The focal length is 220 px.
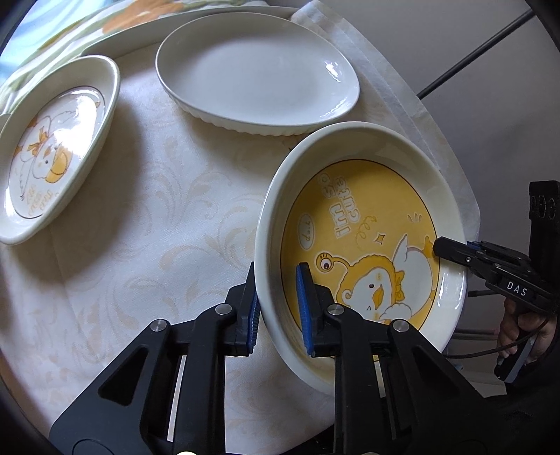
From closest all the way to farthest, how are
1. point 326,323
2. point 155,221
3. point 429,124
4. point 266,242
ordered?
1. point 326,323
2. point 266,242
3. point 155,221
4. point 429,124

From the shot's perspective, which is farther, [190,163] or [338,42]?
[338,42]

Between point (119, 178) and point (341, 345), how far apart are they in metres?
0.162

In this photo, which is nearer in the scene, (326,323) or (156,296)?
(326,323)

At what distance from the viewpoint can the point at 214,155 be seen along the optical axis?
14.5cm

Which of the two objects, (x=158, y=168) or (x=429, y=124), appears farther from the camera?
(x=429, y=124)

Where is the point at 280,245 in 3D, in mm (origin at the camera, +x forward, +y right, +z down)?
(121, 0, 17)

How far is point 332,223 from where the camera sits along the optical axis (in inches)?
5.48

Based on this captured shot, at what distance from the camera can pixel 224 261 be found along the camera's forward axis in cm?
13.0

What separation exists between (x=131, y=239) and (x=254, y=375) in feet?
0.395

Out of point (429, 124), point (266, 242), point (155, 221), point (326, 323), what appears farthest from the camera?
point (429, 124)

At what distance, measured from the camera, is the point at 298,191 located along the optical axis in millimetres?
137

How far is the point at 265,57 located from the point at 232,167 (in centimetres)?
13.4

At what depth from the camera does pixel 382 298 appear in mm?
130

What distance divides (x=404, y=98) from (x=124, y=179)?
25.2cm

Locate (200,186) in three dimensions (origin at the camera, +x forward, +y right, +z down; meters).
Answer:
(0.137, -0.053, -0.020)

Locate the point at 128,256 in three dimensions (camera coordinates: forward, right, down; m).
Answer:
(0.112, -0.097, 0.026)

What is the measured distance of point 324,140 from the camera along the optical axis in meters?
0.129

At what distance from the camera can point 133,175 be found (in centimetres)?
12.4

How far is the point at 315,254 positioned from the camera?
0.132 metres

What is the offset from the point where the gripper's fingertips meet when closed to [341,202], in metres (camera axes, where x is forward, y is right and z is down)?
(0.013, 0.043, -0.044)

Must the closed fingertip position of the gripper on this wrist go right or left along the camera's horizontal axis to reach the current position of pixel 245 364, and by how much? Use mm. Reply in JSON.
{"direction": "left", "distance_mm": 22}

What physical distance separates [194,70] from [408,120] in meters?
0.210

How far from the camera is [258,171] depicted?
0.151m

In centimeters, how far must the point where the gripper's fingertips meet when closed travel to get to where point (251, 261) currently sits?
1.9

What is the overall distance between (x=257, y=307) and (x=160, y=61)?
0.603ft

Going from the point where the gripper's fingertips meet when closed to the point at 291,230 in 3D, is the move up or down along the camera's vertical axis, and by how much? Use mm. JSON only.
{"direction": "up", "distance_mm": 26}
